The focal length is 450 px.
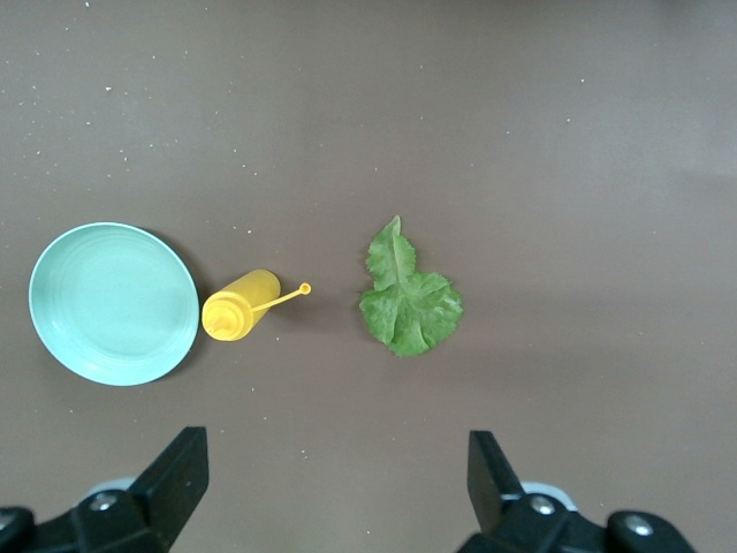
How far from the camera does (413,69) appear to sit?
506 millimetres

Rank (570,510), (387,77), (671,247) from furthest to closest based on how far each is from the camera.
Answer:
1. (671,247)
2. (387,77)
3. (570,510)

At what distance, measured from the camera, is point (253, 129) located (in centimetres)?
51.4

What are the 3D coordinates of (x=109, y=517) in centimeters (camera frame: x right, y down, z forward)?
(-6.0, 5.5, 10.1)

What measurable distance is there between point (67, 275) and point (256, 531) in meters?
0.414

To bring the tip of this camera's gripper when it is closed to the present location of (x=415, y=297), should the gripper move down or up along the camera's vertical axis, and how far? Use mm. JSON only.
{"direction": "up", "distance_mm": 36}

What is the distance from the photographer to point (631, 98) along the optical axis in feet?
1.691

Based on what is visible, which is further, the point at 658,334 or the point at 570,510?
the point at 658,334

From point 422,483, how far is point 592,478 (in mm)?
231

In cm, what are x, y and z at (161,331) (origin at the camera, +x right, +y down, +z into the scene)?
(-25.8, 6.5, 54.5)

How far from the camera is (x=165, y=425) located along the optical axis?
0.577 meters

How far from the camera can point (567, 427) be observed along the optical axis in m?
0.585

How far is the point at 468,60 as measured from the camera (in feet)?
1.657

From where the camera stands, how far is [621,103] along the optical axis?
516 millimetres

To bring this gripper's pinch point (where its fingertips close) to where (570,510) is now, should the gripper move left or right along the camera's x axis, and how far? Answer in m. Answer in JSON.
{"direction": "right", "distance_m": 0.058}

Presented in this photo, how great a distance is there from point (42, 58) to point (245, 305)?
1.254 feet

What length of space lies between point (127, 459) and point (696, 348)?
0.757 meters

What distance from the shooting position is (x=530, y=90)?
1.679 feet

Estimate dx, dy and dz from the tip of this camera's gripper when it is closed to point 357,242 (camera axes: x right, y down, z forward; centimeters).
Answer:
(-0.6, -10.3, 37.6)

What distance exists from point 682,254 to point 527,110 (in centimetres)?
26.4

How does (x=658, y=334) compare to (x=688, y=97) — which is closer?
(x=688, y=97)

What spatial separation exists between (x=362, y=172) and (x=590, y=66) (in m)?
0.289

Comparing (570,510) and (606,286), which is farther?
(606,286)

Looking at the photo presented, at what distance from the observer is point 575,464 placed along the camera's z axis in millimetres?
594

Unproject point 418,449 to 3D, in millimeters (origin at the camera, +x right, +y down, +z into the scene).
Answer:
(62, 227, 588)

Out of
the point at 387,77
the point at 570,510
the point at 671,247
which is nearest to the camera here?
the point at 570,510

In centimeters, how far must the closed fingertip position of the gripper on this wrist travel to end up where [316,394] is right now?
42.2
